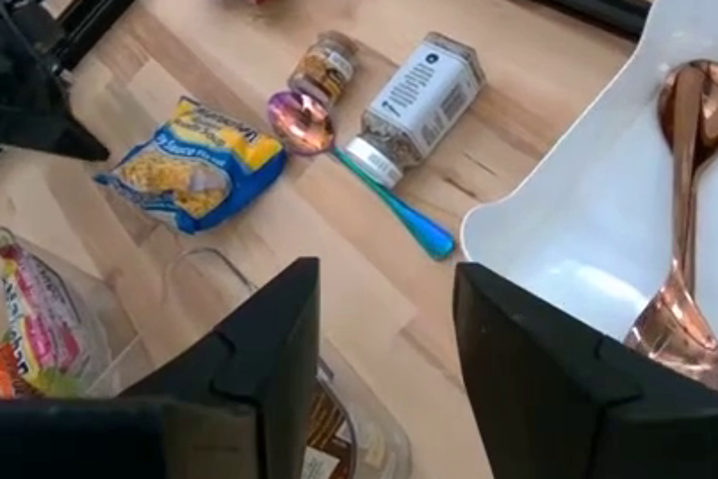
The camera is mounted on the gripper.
[request] Measured horizontally, which is nearer the right border of the photo: the spice jar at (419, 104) or the copper spoon at (701, 100)?
A) the copper spoon
B) the spice jar
[reply] A)
[request] Which direction, right or left as seen in the image, should the copper spoon at (701, 100) be nudged to get it closer to the spice jar?
A) left
B) right
[reply] A)
